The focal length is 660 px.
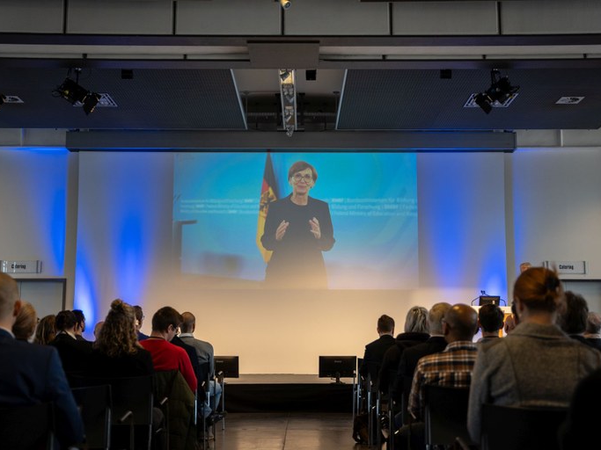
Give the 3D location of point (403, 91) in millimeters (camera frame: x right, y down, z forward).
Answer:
(1291, -1671, 8223)

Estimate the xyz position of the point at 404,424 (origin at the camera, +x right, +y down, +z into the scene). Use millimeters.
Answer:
(682, 1309, 4307)

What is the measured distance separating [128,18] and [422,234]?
19.6 ft

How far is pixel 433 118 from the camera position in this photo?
9.46 m

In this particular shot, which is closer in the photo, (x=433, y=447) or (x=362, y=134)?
(x=433, y=447)

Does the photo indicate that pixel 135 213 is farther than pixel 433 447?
Yes

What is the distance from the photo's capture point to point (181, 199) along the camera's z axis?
1043 centimetres

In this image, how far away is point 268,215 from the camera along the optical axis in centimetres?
1032

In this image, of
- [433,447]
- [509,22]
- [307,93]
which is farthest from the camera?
[307,93]

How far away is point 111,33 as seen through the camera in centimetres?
607

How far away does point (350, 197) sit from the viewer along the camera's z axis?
10362 millimetres

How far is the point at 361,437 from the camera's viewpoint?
265 inches

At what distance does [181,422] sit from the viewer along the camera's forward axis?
472 centimetres

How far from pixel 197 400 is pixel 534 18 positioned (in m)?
4.57

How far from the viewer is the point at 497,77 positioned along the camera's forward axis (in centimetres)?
758

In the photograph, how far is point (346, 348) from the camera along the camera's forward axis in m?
10.2

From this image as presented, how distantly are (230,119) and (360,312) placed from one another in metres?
3.58

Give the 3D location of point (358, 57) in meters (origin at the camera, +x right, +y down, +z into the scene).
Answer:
(0.60, -1.73, 6.77)

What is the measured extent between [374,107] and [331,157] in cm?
167

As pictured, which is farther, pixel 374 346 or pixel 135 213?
pixel 135 213

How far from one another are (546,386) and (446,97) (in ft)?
21.3

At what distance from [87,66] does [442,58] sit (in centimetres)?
374

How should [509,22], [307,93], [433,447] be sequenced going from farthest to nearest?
[307,93] > [509,22] > [433,447]
